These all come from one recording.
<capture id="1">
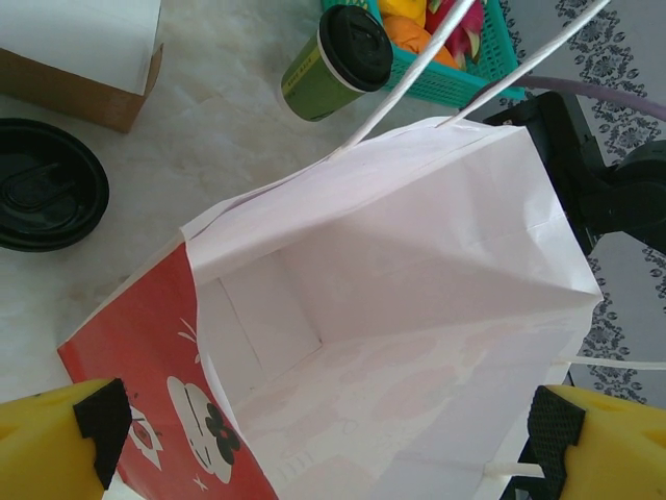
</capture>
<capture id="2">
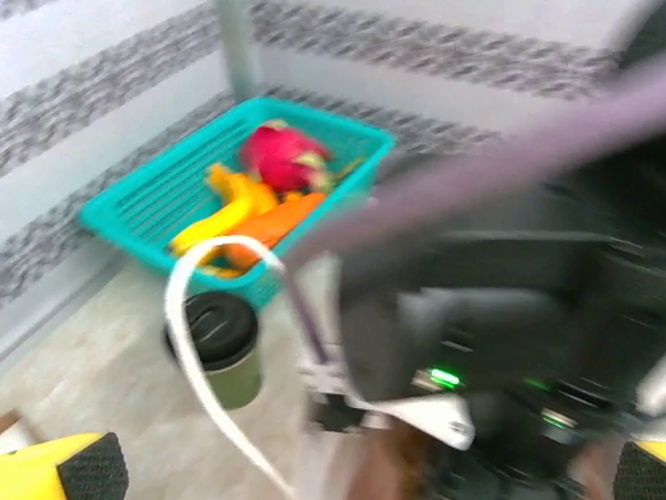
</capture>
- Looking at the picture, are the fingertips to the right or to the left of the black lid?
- right
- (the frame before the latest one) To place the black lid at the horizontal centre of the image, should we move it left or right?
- right
